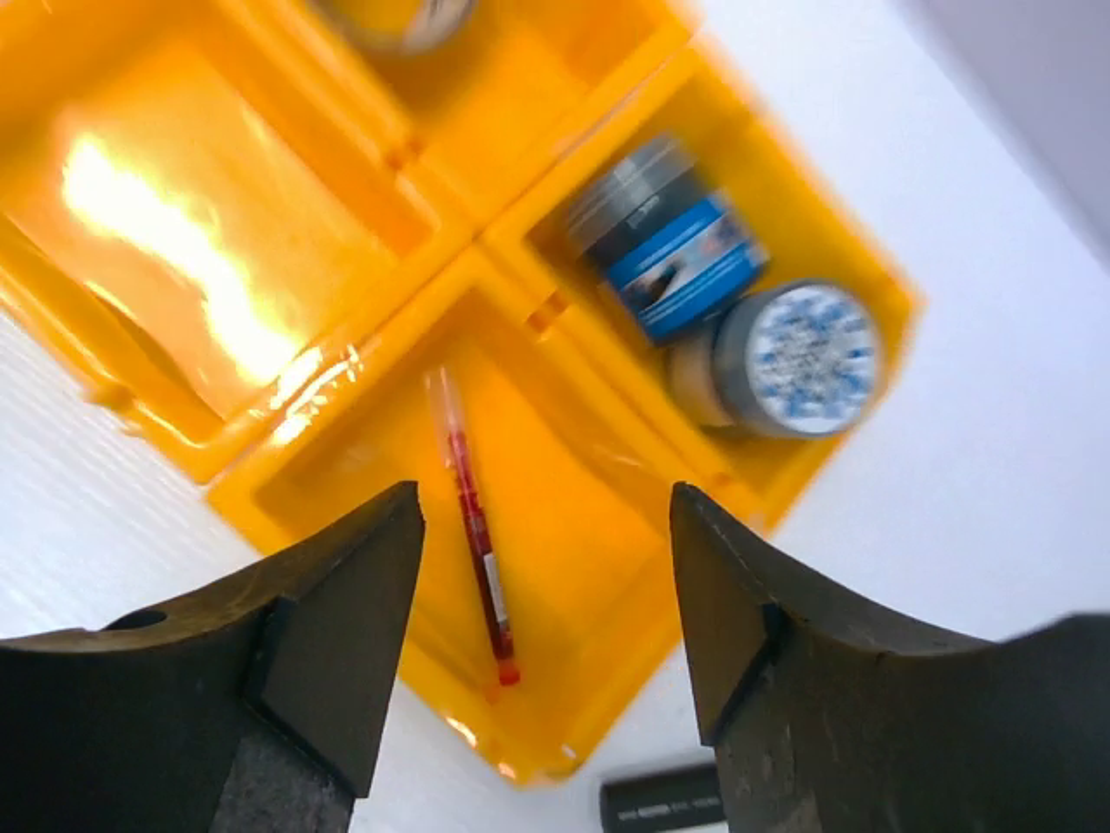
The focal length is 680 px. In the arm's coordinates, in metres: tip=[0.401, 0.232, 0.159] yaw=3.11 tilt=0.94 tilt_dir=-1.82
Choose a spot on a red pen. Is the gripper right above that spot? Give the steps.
Red pen: at (472, 528)
Going straight down, the gripper lands at: (463, 470)
Offset right in the image ≈ 0.004 m
Offset up in the image ≈ -0.025 m
Image right, in the arm's axes = (cos(yaw), sin(yaw)) = (cos(3.11), sin(3.11)) = (-1.000, 0.032)
Image up, in the arm's axes = (-sin(yaw), cos(yaw)) = (-0.032, -1.000)
Move = offset right × image right + offset up × image up = 0.004 × (-1.000, 0.032) + (-0.025) × (-0.032, -1.000) = (-0.003, 0.025) m
Goal = tip + move = (0.401, 0.232) + (-0.003, 0.025) = (0.398, 0.257) m
Length of the move = √((-0.003)² + 0.025²) = 0.025 m
Lined up (within 0.02 m)? 0.025 ≥ 0.02, so no
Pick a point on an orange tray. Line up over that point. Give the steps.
Orange tray: at (156, 417)
Going straight down, the gripper lands at: (463, 470)
Offset right in the image ≈ -0.098 m
Offset up in the image ≈ 0.020 m
Image right, in the arm's axes = (cos(yaw), sin(yaw)) = (cos(3.11), sin(3.11)) = (-1.000, 0.032)
Image up, in the arm's axes = (-sin(yaw), cos(yaw)) = (-0.032, -1.000)
Move = offset right × image right + offset up × image up = -0.098 × (-1.000, 0.032) + 0.020 × (-0.032, -1.000) = (0.097, -0.023) m
Goal = tip + move = (0.401, 0.232) + (0.097, -0.023) = (0.498, 0.209) m
Length of the move = √(0.097² + (-0.023)²) = 0.100 m
Lined up before moving (within 0.02 m)? 0.100 ≥ 0.02, so no
